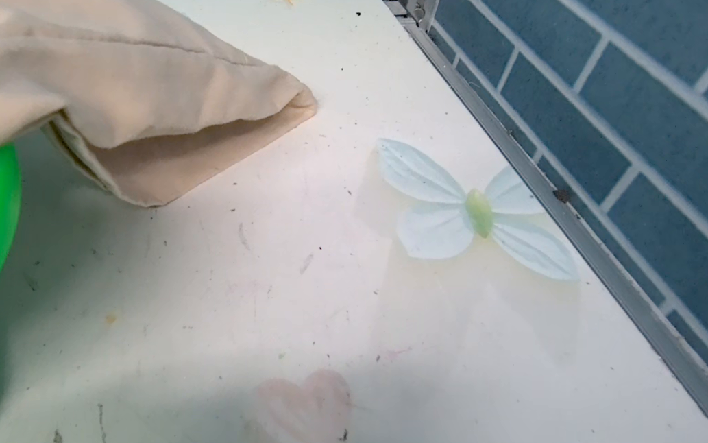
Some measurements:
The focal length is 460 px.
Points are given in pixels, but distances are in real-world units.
Prompt: Measure the spot at (637,132) to the spot at (236,86), straight line.
Response: approximately 239 mm

Prompt: Measure the spot at (144,425) to the spot at (194,386), straight line.
Response: approximately 22 mm

Prompt: Measure the spot at (678,90) to the spot at (216,334), straight line.
Response: approximately 268 mm

Prompt: What is the distance between the camera and the spot at (678,90)?
Response: approximately 287 mm

Prompt: How much more distant than the spot at (144,425) is the spot at (531,184)?
Response: approximately 162 mm

Prompt: Say the depth of the spot at (194,386).
Response: approximately 164 mm

Prompt: Report the depth value at the spot at (236,86).
Response: approximately 199 mm

Prompt: Where along the depth axis is the spot at (216,334), counting from the camera?
Response: approximately 180 mm

